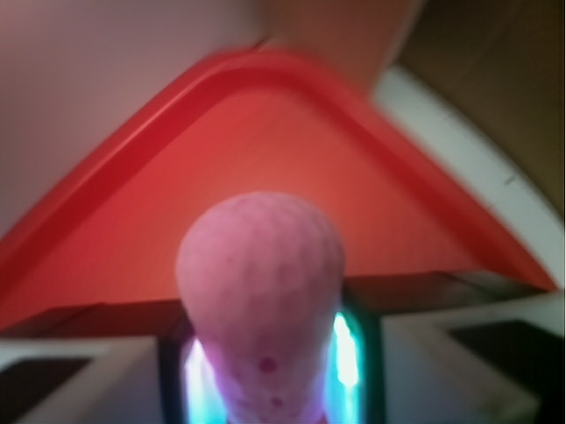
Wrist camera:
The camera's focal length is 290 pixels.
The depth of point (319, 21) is 0.134 metres.
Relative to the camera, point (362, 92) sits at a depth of 0.146 metres.
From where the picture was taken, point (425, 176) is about 0.141 metres away.
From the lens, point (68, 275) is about 0.157 metres away.
